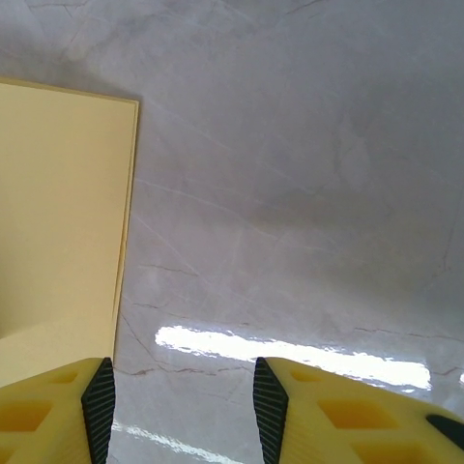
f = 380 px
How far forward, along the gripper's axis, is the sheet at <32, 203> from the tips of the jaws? Roughly 7.4 centimeters.
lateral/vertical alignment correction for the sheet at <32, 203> Left by 6.0 centimeters; up by 1.6 centimeters.
